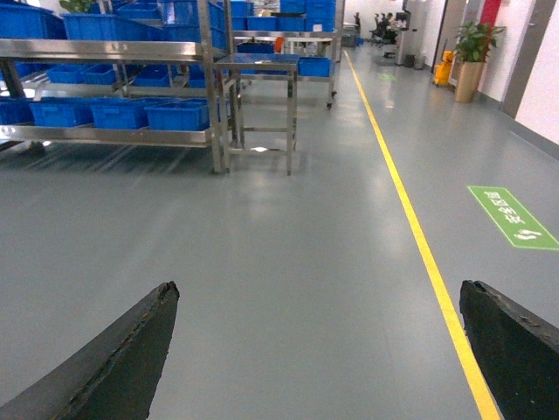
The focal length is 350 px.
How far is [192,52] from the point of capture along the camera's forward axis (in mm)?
2108

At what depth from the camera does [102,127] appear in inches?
95.76

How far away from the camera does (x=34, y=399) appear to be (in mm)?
61

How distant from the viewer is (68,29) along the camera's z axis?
7.070 ft

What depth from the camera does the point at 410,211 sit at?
2.186m

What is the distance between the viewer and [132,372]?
7.7cm

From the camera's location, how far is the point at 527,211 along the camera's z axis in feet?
7.279

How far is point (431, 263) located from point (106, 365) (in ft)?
6.020

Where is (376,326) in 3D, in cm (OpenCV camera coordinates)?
(35.7, 42.8, 138.2)

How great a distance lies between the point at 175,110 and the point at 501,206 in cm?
222.5

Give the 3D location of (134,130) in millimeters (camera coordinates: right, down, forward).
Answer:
(-1027, -597, 2392)

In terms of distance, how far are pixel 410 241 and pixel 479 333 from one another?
1.906m

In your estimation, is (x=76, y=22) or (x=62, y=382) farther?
(x=76, y=22)

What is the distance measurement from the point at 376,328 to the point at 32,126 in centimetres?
260.2

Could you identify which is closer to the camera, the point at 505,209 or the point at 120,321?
the point at 120,321

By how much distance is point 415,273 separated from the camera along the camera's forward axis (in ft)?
5.469

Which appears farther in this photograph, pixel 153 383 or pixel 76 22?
pixel 76 22

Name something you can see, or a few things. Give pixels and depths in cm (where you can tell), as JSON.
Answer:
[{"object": "green floor sign", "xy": [511, 218], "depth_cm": 213.4}, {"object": "potted plant", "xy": [472, 53]}]
